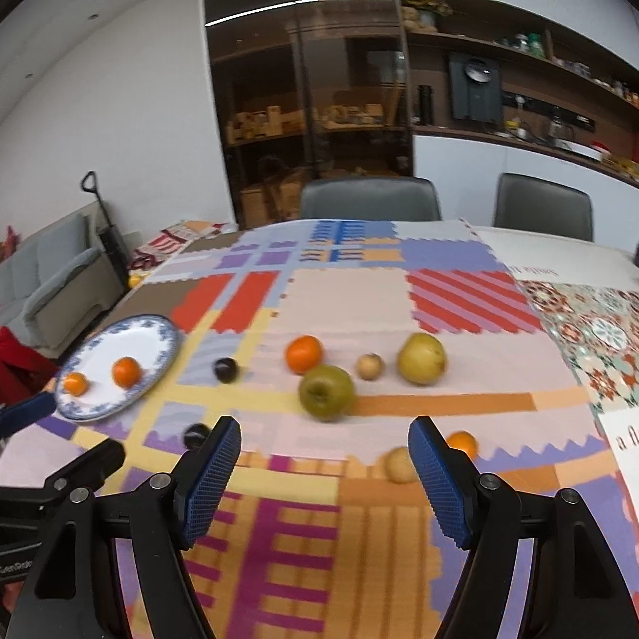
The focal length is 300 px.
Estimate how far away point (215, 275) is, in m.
0.544
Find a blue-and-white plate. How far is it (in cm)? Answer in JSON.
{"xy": [146, 338], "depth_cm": 39.3}
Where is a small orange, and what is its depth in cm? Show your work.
Pixel: (304, 351)
Endpoints: (286, 364), (320, 343)
Size in the image = sqrt((320 - 286)^2 + (364 - 343)^2) = 40 px
Real size: about 4.1 cm
Distance from the camera = focal length * real size / size in the image = 300 * 4.1 / 40 = 30.8 cm
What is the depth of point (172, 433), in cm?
26.6
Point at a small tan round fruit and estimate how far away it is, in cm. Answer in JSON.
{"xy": [400, 471], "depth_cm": 20.5}
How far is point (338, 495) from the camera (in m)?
0.211
